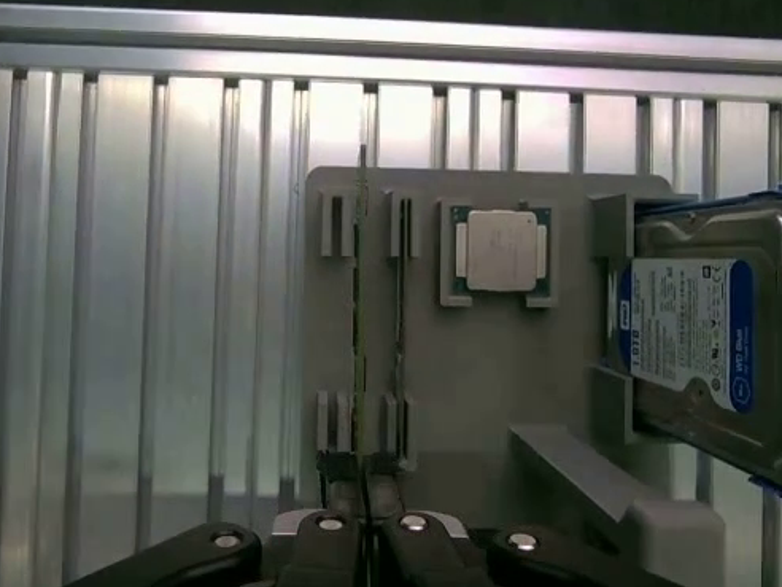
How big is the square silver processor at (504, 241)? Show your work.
Actual size ≈ 4.3 cm
Endpoints: (504, 210), (504, 291)
Size in the image = 291 − 210 = 81 px
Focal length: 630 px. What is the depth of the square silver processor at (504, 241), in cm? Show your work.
Depth = focal length × actual size / size in the image = 630 × 4.3 / 81 = 33.4 cm
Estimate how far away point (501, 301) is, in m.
0.347
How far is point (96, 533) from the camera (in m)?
0.343
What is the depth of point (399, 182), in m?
0.349
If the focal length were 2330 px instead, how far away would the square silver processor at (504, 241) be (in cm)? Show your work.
Depth = focal length × actual size / size in the image = 2330 × 4.3 / 81 = 123.7 cm
